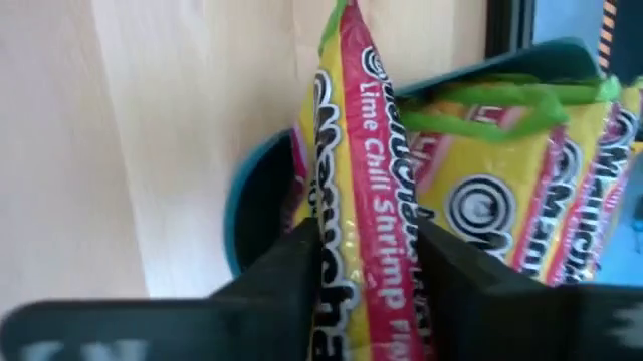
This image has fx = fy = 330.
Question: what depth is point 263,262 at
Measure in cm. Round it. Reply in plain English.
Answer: The estimated depth of point 263,262 from the camera is 7 centimetres.

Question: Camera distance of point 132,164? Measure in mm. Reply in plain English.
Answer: The estimated depth of point 132,164 from the camera is 156 millimetres.

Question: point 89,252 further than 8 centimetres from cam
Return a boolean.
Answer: True

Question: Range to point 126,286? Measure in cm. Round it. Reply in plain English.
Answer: Measured from the camera, point 126,286 is 16 centimetres away.

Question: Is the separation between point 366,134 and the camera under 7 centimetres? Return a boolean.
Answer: False

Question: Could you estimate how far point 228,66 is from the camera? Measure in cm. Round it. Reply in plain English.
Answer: The z-distance from the camera to point 228,66 is 17 centimetres.

